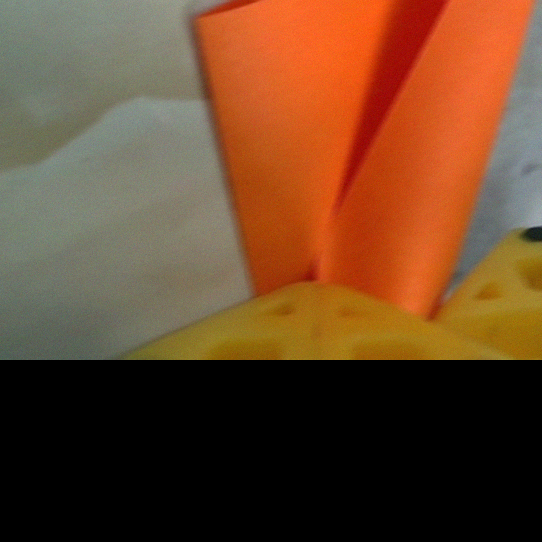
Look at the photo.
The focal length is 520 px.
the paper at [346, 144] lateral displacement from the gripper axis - 0.5 cm to the right
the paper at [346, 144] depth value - 8.4 cm
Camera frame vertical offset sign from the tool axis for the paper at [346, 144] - up
